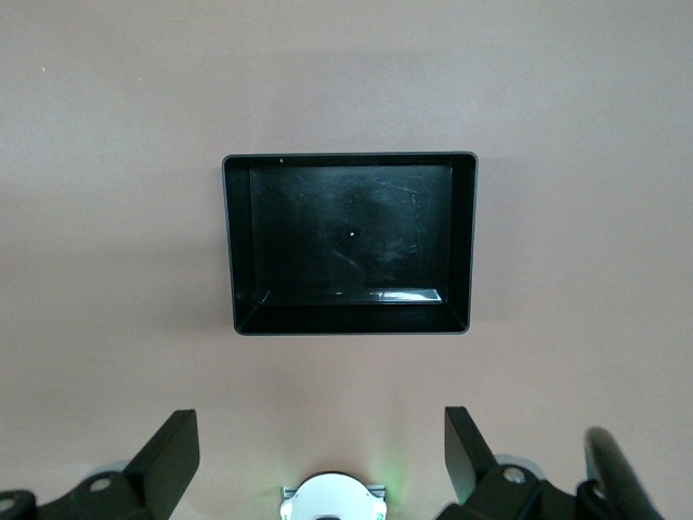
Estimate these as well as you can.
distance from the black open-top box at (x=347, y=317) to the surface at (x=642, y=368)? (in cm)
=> 49.8cm
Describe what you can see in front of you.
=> An empty black rectangular tray sits on a plain, light beige-grey surface. Dark gripper fingers reach in from the bottom corners, with a white rounded part between them. There is a faint green glow on the surface near the white part.
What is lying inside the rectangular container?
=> Nothing but small specks; it looks empty
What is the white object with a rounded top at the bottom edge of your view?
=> Probably part of your gripper
